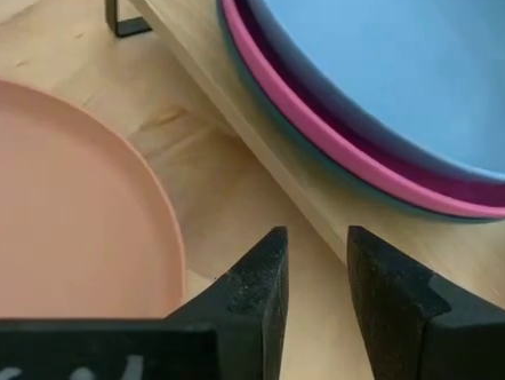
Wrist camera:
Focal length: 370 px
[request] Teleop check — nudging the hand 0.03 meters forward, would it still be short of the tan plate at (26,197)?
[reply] yep
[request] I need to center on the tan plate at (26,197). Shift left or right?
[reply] left
